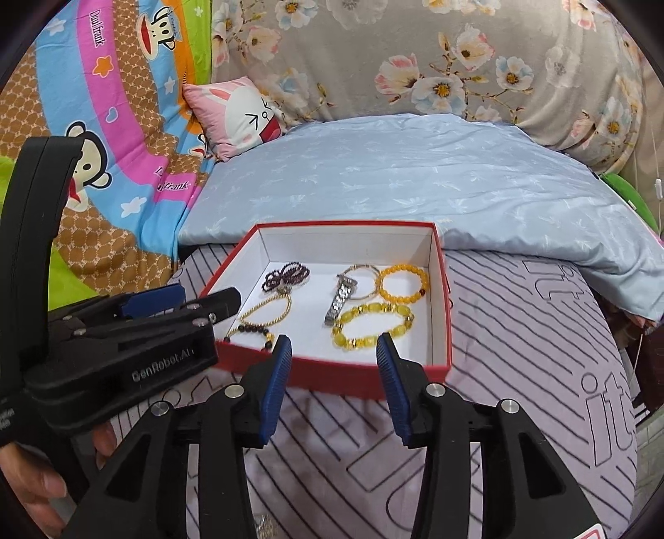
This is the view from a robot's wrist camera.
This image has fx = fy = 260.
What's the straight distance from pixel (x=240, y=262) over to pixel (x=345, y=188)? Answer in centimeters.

My estimate is 24.0 centimeters.

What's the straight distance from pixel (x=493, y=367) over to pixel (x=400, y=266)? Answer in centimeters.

My estimate is 16.7 centimeters.

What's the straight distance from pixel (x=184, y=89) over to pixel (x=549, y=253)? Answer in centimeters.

My estimate is 109.0 centimeters.

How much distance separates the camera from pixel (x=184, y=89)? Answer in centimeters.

Roughly 59.5 centimeters from the viewpoint.

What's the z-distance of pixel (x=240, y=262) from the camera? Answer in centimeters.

Somewhere near 30.0 centimeters.

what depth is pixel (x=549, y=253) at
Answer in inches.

Somewhere near 10.9 inches.

